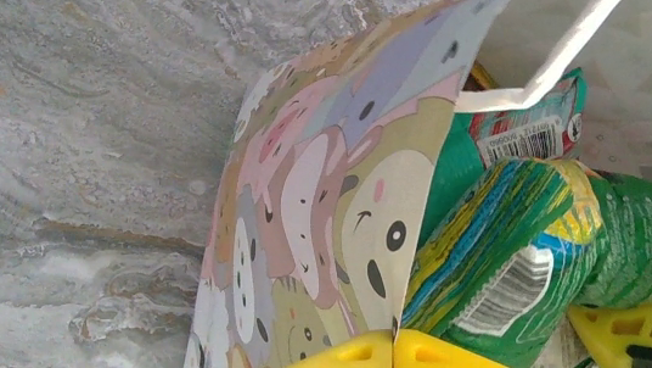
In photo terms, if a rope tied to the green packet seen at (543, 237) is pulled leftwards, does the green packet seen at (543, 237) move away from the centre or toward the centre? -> toward the centre
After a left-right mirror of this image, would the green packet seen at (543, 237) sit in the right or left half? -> left
